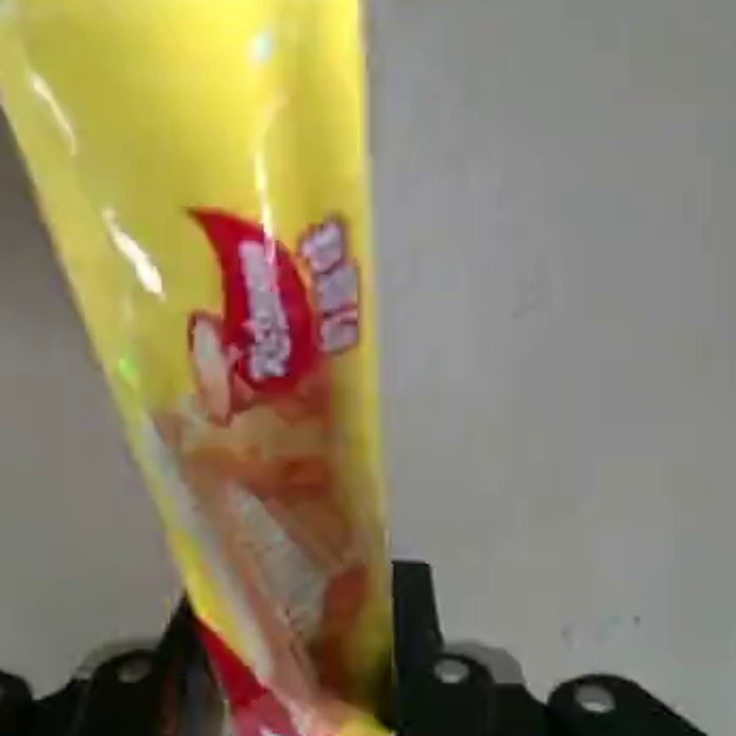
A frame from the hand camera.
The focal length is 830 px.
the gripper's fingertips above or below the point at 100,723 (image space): Above.
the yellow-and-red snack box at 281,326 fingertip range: 9.1 centimeters.
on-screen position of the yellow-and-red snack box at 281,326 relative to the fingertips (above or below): Above.
